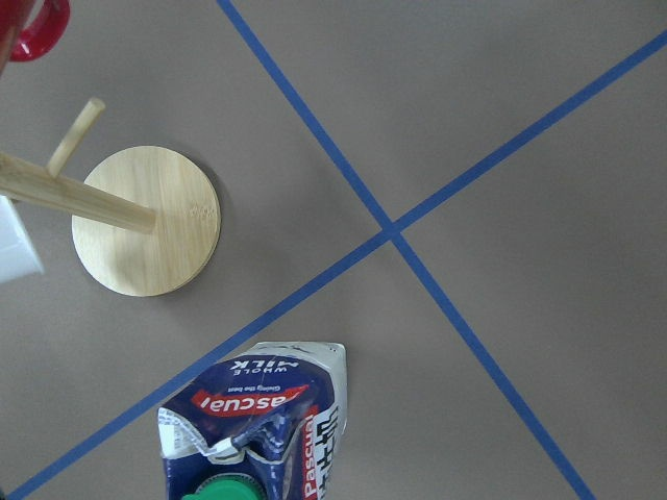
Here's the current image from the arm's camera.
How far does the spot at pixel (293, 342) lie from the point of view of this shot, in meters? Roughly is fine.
Somewhere near 0.39 m.
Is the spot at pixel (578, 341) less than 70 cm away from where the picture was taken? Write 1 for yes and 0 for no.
1
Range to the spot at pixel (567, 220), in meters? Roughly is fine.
The depth is 0.39 m.
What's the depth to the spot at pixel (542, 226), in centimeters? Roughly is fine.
The depth is 39 cm.
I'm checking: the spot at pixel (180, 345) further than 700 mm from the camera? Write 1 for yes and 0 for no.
0
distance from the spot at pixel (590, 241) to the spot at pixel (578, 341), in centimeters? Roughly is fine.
It comes to 8 cm.
